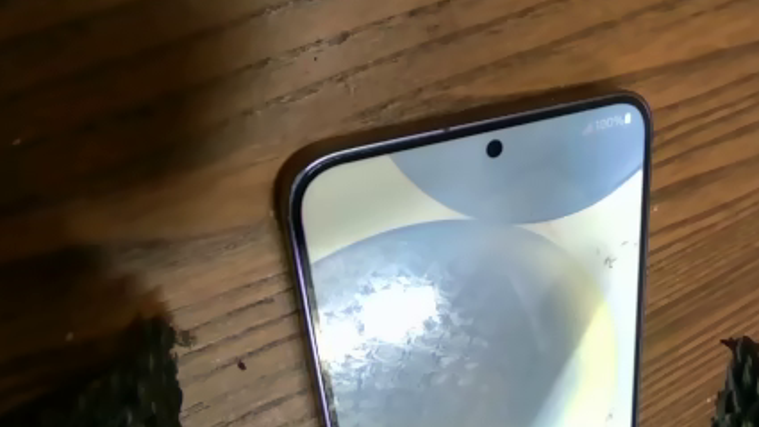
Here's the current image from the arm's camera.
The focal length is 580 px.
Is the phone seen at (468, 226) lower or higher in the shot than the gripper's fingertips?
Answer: Higher
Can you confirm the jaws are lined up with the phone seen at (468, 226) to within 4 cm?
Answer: Yes
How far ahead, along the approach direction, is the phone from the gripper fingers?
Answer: 2 cm
